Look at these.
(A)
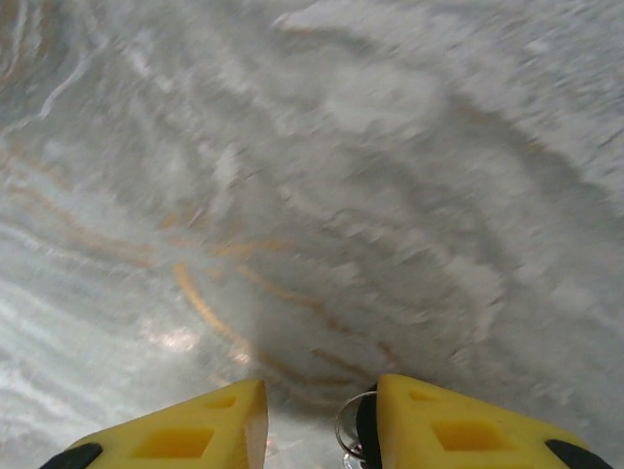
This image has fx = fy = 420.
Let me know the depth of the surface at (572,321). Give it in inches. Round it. 3
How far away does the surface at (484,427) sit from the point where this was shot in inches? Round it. 3
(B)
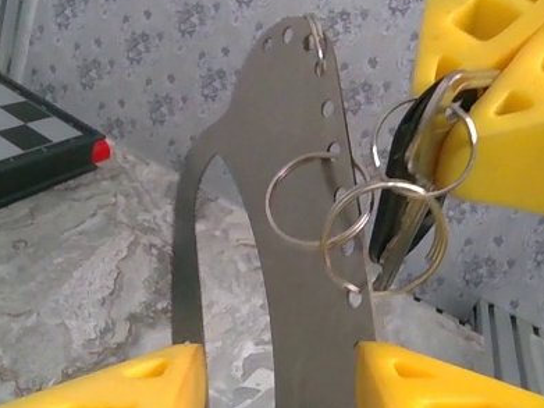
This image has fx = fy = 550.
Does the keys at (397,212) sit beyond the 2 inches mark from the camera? Yep.
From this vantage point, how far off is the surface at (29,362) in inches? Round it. 15
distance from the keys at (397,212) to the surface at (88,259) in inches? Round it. 17
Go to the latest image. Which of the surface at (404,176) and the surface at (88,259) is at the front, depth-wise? surface at (404,176)
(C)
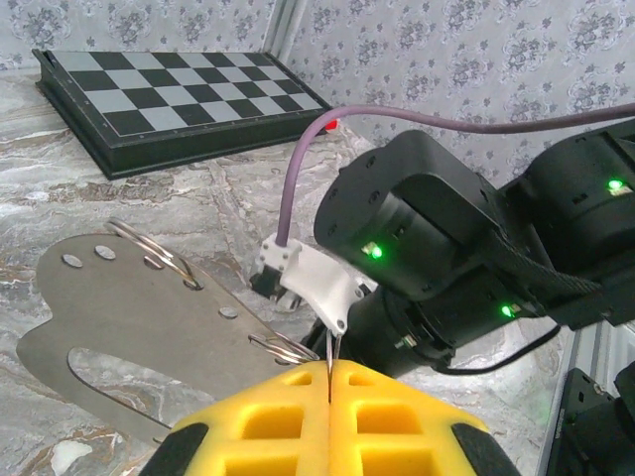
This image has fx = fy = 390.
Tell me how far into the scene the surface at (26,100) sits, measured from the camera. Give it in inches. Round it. 17
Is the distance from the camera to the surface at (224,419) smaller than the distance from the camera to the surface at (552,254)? Yep.
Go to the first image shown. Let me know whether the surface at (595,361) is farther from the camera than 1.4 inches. Yep.
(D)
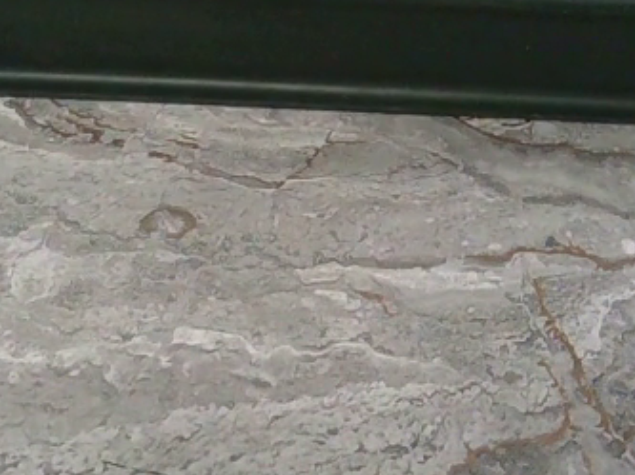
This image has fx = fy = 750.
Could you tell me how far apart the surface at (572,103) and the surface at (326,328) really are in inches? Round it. 4
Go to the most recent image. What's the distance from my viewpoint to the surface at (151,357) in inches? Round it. 7
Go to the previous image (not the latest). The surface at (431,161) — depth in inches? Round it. 6
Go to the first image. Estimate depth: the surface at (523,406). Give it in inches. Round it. 4
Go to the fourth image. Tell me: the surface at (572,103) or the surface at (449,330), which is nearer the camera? surface at (449,330)
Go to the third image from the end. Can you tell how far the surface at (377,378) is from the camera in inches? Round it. 3
